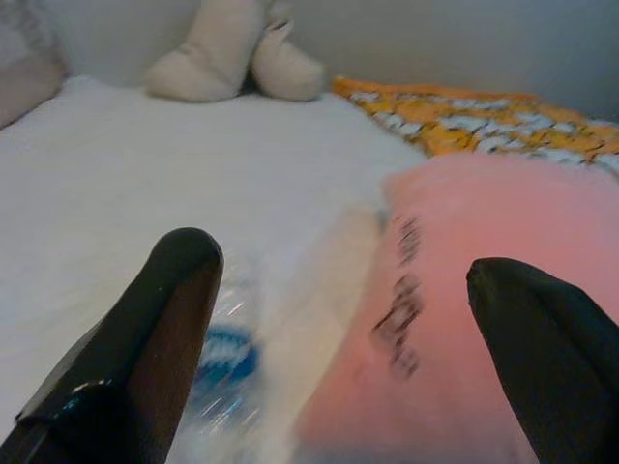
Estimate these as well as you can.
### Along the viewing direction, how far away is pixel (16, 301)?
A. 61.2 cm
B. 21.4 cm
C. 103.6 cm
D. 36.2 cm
D

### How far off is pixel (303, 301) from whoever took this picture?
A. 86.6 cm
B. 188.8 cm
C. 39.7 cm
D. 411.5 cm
C

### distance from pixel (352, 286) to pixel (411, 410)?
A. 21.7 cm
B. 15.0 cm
A

